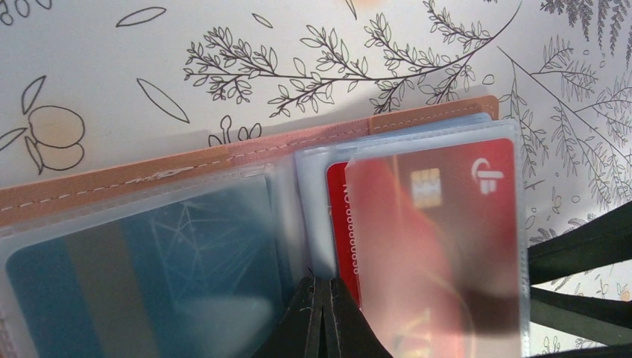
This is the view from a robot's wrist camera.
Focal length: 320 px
[INFO] camera-to-spot at pixel (311, 114) distance (meters): 0.093
[INFO] the spot at pixel (122, 315) depth (meters): 0.064
[INFO] measured distance the spot at pixel (74, 338) to the spot at pixel (133, 33) (meters): 0.063
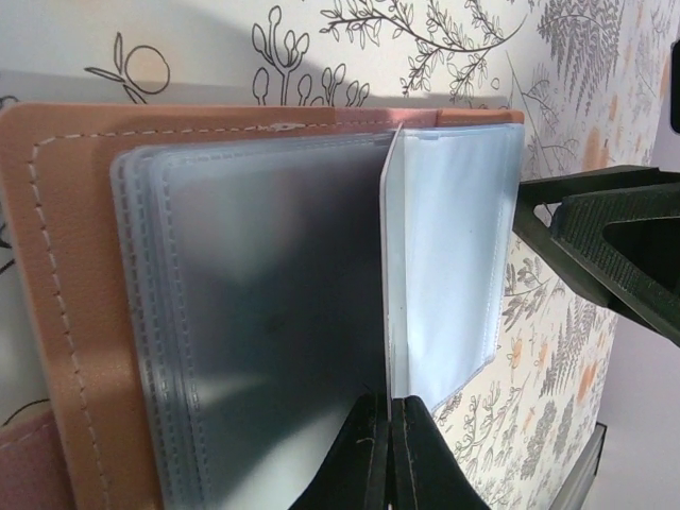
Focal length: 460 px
[INFO] camera-to-spot at pixel (443, 371) distance (meters): 0.136
[INFO] the spot at pixel (176, 241) depth (meters): 0.065
[INFO] measured distance the spot at pixel (201, 220) to the spot at pixel (282, 230) (meters): 0.017
